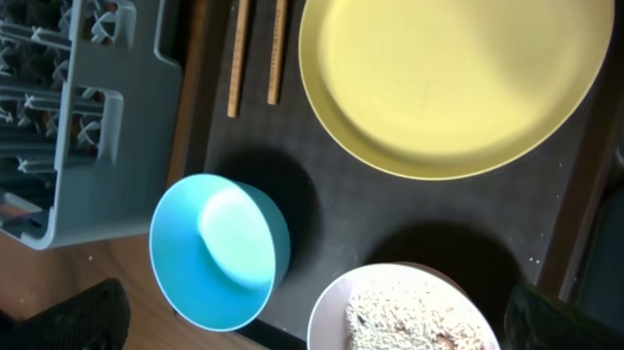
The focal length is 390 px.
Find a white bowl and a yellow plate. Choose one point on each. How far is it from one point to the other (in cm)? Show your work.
White bowl: at (328, 328), depth ≈ 27.9 cm
Yellow plate: at (454, 50), depth ≈ 25.4 cm
Gap across the image ≈ 21.1 cm
Depth gap = 27.9 - 25.4 = 2.5 cm
Total distance = √(gap across the image² + depth gap²) = √(21.1² + 2.5²) = 21.2 cm
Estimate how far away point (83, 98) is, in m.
0.292
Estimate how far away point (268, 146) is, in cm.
32.0
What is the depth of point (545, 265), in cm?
24.0
